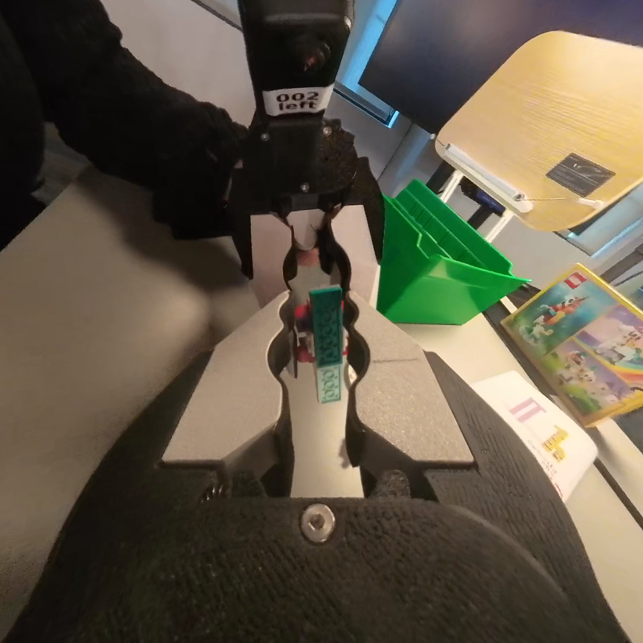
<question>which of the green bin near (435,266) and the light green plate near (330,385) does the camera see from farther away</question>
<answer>green bin</answer>
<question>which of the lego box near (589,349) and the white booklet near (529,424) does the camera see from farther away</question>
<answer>lego box</answer>
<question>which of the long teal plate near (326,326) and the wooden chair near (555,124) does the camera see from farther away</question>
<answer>wooden chair</answer>
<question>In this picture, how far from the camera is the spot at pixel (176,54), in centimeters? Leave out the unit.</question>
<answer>206.1</answer>
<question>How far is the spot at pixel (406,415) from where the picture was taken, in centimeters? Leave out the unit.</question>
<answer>7.4</answer>
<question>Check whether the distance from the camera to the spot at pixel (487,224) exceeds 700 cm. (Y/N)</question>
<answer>N</answer>
